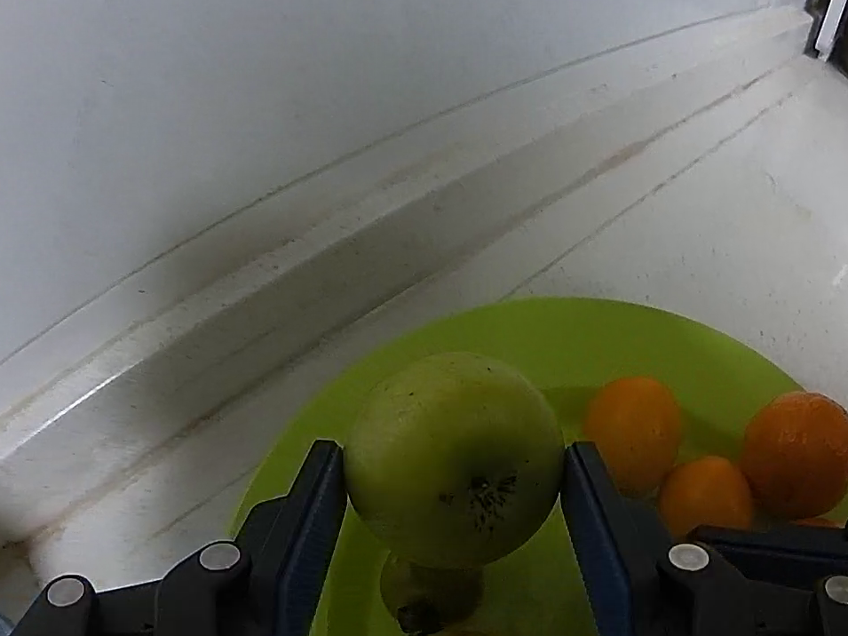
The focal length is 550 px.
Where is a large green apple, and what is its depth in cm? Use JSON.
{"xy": [456, 447], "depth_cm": 10.2}
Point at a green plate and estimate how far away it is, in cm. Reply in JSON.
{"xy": [570, 346], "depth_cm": 19.0}
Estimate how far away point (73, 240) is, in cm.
12.5
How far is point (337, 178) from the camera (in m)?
0.183
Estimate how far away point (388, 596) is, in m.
0.128
